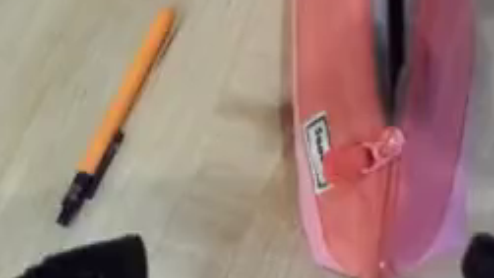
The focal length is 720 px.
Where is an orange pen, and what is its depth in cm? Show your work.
Location: (103, 146)
Endpoints: (63, 225), (172, 11)
Apparent size = √((172 - 63)² + (225 - 11)²) = 240 px
Real size ≈ 14.4 cm
Depth = focal length × real size / apparent size = 720 × 14.4 / 240 = 43.2 cm
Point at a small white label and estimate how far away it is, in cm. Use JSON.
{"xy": [317, 127], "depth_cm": 35.1}
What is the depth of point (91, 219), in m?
0.41
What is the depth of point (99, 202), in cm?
41.6
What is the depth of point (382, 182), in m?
0.29
